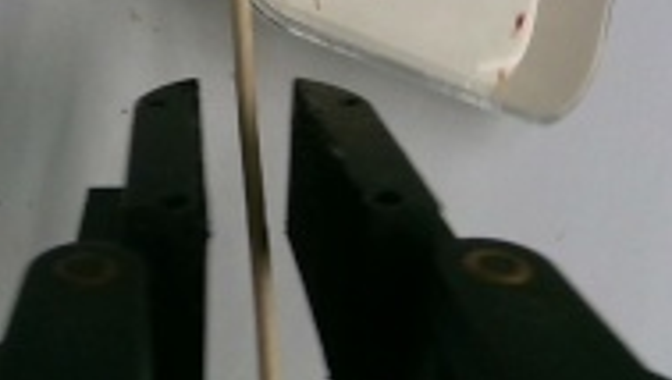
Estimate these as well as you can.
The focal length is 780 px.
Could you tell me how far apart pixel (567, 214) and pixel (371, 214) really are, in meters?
0.208
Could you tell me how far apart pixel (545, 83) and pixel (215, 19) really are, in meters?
0.111
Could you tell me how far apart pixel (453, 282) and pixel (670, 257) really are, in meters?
0.312
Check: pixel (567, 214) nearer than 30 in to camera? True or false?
True.
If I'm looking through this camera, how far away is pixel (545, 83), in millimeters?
221
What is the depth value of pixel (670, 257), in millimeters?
356
